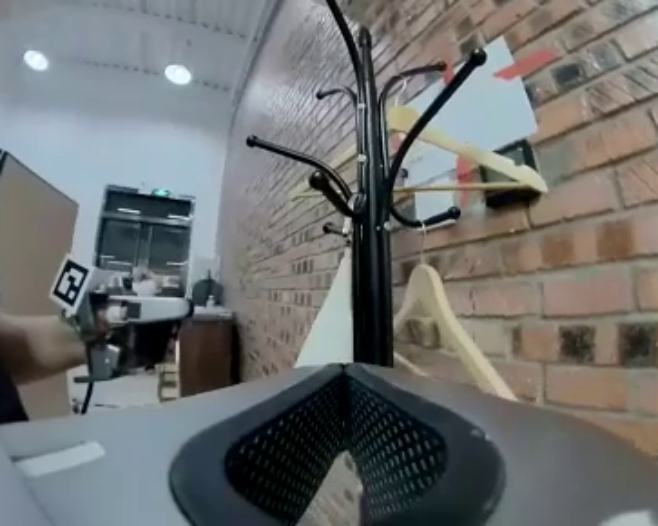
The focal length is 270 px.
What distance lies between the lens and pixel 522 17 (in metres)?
0.291

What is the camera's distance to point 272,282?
143.8 cm

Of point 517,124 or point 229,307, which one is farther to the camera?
point 229,307

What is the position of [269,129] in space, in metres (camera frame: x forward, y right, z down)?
(1.877, -0.457, -0.985)

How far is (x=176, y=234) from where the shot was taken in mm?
5268

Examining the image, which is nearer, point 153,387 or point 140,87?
point 153,387

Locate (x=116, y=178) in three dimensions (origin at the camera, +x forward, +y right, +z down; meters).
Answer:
(4.616, -4.298, -1.582)

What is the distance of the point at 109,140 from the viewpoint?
176.28 inches

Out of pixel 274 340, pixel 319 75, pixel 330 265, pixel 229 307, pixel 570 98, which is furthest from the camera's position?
pixel 229 307

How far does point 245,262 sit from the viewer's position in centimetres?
217.4

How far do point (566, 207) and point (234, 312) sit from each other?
2575mm

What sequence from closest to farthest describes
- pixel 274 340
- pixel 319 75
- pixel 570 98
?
pixel 570 98 < pixel 319 75 < pixel 274 340

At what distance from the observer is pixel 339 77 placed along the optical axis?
0.890 m

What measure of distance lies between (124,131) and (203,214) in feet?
8.238

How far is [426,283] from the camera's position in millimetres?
352

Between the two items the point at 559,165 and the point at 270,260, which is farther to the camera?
the point at 270,260

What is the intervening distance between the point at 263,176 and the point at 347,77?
1154 mm

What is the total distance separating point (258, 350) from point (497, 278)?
61.10 inches

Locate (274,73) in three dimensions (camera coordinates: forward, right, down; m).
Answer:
(2.011, -0.490, -1.613)

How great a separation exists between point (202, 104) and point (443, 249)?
682.5 centimetres

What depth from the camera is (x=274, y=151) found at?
41.9 cm

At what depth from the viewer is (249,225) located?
2.145 metres

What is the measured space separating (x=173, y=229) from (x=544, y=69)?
6090mm
